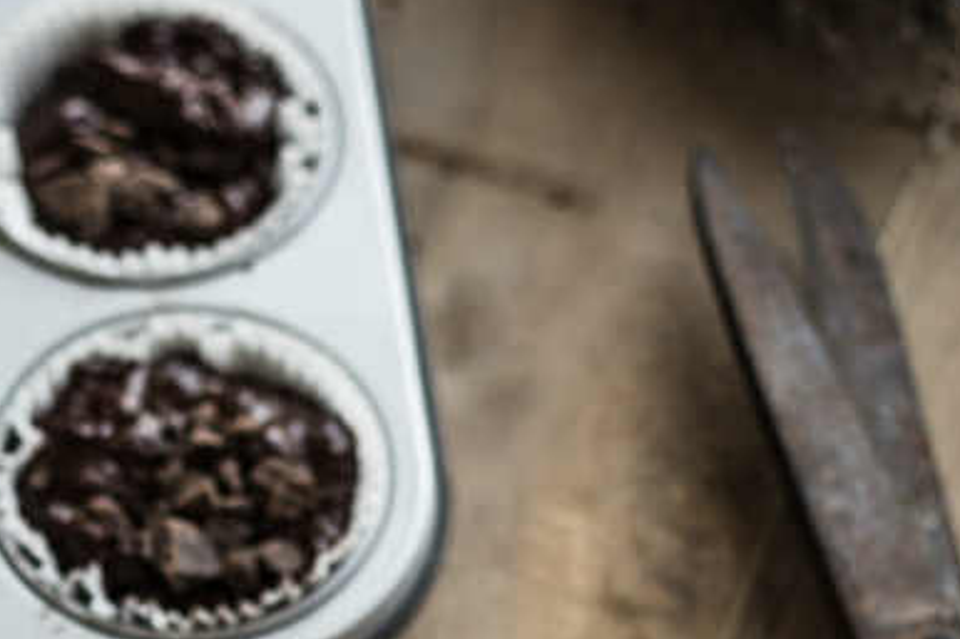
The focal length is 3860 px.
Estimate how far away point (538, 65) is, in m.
0.758
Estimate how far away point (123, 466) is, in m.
0.683
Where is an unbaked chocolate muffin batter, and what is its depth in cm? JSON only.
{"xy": [187, 478], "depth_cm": 68.1}
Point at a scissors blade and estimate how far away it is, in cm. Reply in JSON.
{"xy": [871, 351], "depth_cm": 69.0}
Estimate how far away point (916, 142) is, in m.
0.743
